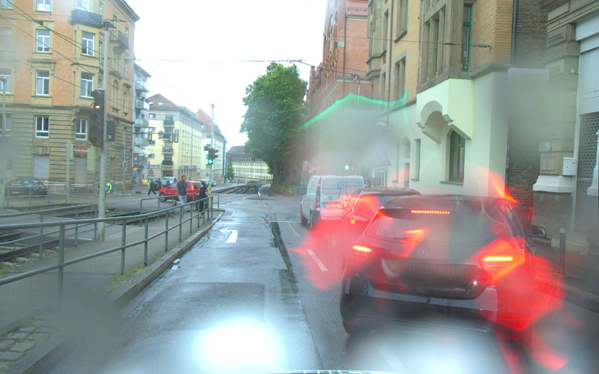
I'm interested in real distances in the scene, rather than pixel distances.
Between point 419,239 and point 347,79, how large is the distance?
4985cm

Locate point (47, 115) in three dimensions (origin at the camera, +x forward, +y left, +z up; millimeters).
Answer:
(45459, 23200, 5901)

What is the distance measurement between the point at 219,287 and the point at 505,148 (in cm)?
1093

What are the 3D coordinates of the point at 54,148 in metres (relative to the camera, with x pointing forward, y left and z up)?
(45.58, 22.65, 3.06)

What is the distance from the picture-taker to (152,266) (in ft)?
29.5

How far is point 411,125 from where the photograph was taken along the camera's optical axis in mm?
23586

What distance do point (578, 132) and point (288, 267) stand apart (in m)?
7.19

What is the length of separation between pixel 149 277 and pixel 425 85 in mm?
13987

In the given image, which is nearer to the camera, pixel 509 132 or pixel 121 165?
pixel 509 132

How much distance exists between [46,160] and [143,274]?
4378 centimetres

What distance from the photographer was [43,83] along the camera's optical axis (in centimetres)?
4547

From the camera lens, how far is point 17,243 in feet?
44.4

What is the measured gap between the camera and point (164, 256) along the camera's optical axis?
396 inches

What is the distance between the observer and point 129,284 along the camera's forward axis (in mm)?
6981

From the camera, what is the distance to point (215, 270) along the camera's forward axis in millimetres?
8907

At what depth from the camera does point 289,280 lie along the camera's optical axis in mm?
7921

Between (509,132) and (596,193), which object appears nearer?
(596,193)

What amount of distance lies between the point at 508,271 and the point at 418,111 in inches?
630

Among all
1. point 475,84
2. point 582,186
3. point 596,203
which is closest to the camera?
point 596,203

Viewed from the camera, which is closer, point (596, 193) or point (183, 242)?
point (596, 193)

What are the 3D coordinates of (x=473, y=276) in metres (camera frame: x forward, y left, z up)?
(4.24, -1.43, -0.75)

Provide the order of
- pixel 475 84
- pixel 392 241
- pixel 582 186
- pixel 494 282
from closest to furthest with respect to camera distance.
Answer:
pixel 494 282, pixel 392 241, pixel 582 186, pixel 475 84

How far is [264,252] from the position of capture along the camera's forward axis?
36.7 feet
